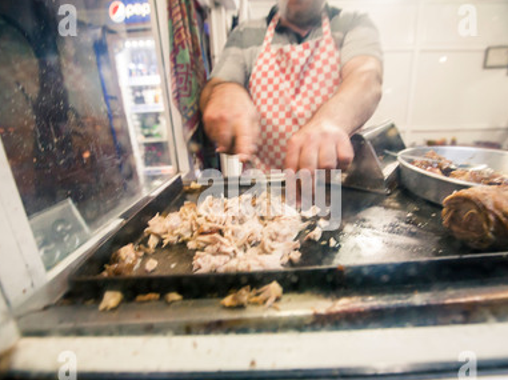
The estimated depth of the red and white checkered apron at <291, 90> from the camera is 33.6 inches.
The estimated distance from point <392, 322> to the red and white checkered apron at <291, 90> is 27.4 inches.
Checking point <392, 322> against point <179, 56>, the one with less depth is point <392, 322>.
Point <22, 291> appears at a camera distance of 14.0 inches.
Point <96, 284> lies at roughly 15.1 inches from the camera.
